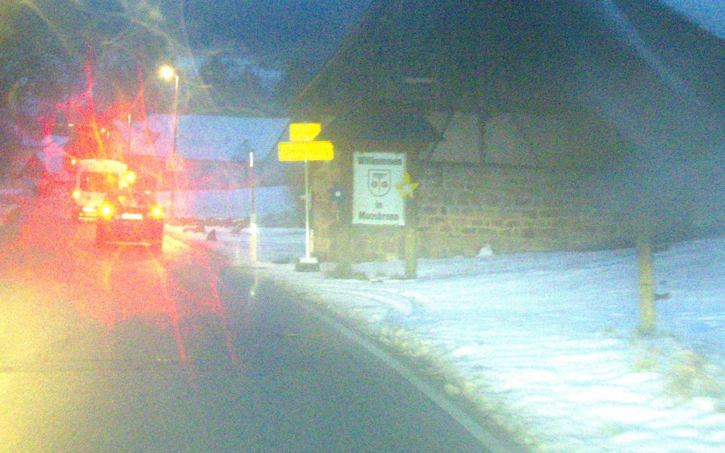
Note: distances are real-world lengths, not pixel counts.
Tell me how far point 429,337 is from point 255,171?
15.2 meters

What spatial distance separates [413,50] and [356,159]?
15.6 ft

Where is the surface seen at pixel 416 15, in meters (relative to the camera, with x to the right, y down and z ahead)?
(1.16, -4.54, 34.72)

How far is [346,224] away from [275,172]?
1.70 m

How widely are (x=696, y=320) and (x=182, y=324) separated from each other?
5638 millimetres

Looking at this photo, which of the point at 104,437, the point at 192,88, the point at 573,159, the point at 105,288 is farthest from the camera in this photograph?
the point at 573,159

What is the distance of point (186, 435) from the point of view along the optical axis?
973 centimetres

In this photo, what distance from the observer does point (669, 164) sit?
105 feet

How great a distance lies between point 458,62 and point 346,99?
167 inches

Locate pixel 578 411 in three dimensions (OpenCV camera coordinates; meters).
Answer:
(1.45, 1.23, 10.77)

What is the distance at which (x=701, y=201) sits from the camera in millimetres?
31819

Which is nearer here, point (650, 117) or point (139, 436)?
point (139, 436)

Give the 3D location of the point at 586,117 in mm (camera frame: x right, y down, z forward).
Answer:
(4565, -2207, 32683)

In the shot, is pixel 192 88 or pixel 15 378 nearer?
pixel 15 378

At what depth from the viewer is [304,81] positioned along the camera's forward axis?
30862 mm

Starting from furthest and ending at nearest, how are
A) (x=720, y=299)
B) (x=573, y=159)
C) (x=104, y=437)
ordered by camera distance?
(x=573, y=159), (x=720, y=299), (x=104, y=437)

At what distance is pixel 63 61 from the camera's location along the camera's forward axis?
54.4 m

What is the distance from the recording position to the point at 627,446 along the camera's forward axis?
9.24m

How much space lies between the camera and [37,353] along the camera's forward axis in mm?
14523

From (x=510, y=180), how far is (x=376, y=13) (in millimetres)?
5118

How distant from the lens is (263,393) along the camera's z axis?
11.9 metres

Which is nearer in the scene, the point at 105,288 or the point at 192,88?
the point at 105,288

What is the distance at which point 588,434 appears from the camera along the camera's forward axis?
995 cm
